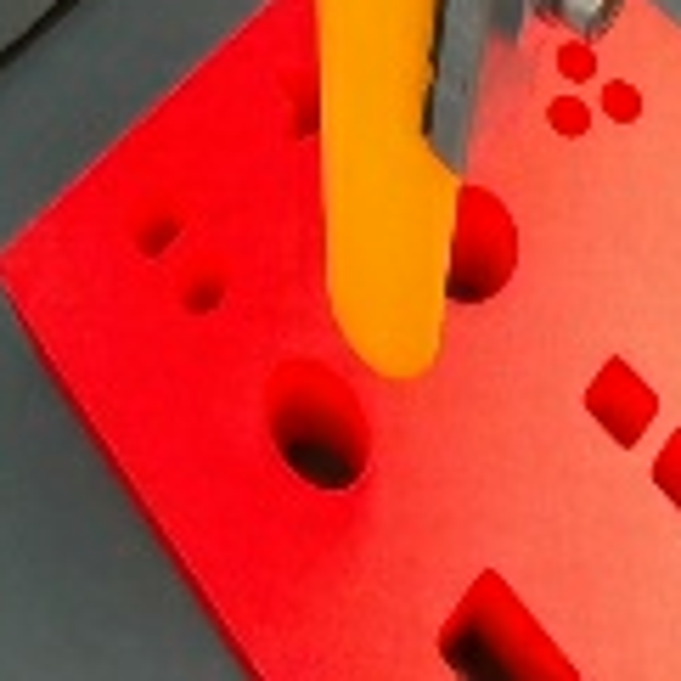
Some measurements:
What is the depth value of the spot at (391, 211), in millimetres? 170
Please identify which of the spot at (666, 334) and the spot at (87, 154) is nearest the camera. spot at (666, 334)
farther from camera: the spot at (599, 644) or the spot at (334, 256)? spot at (599, 644)
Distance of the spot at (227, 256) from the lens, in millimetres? 294
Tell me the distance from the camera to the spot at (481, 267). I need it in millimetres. 331
